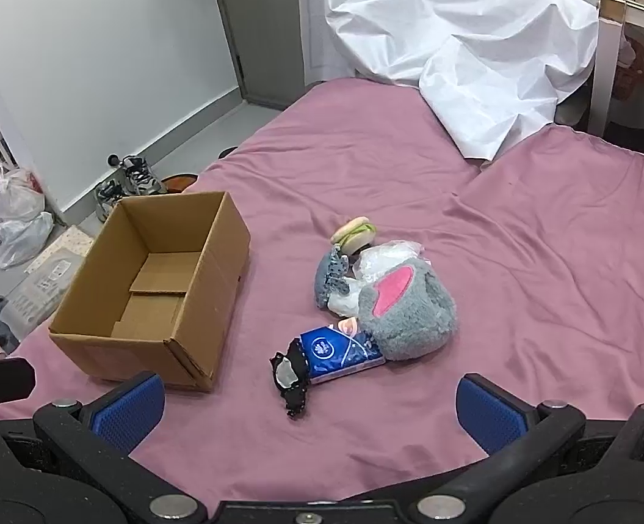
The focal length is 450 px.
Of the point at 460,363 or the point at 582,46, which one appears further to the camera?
the point at 582,46

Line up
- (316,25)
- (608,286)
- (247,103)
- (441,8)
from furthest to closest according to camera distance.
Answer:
1. (247,103)
2. (316,25)
3. (441,8)
4. (608,286)

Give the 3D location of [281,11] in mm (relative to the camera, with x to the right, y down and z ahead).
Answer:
(-138, -875, 1426)

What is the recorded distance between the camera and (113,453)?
2.63 inches

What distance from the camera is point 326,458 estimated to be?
35.3cm

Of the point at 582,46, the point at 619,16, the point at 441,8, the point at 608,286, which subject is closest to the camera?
the point at 608,286

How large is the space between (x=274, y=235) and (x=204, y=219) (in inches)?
3.59

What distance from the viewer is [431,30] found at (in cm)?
80.1

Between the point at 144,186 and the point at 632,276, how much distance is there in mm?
1338

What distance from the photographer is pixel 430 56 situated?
767 mm

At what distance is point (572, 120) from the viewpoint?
0.697m

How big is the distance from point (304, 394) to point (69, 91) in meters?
1.350

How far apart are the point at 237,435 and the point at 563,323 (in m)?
0.323

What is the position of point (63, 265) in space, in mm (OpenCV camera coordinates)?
(-759, 8, 1188)

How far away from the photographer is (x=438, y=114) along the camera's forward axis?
0.679 m

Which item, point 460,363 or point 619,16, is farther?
point 619,16

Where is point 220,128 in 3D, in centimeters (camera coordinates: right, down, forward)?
(-39.9, -52.6, 171.8)

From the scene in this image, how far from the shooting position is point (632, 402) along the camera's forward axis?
0.318 metres

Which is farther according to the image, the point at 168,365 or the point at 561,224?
the point at 561,224

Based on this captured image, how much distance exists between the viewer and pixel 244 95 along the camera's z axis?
1830mm

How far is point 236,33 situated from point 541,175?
146.4 cm

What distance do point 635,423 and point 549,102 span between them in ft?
2.520

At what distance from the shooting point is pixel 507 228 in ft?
1.659
